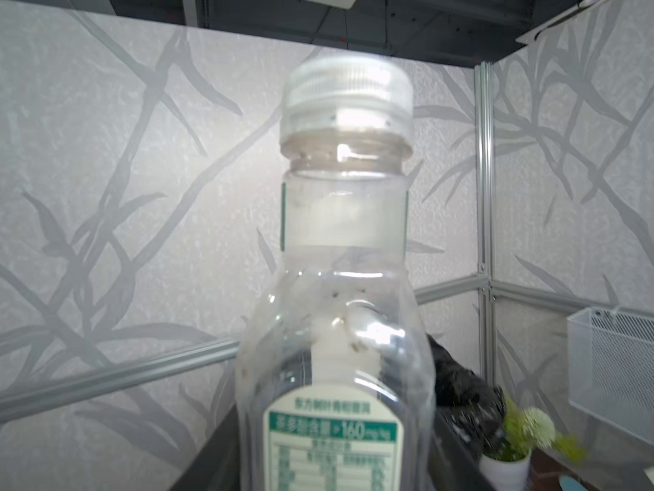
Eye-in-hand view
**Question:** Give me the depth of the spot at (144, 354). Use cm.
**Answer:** Around 51 centimetres.

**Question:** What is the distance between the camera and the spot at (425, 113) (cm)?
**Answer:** The spot at (425, 113) sits about 70 centimetres away.

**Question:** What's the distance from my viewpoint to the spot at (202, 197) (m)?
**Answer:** Close to 0.53 metres.

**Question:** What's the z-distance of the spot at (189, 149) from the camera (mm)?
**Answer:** Maybe 512 millimetres.

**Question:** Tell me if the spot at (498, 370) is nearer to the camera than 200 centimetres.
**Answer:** yes

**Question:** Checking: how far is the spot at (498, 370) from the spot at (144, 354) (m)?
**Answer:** Roughly 0.94 metres.

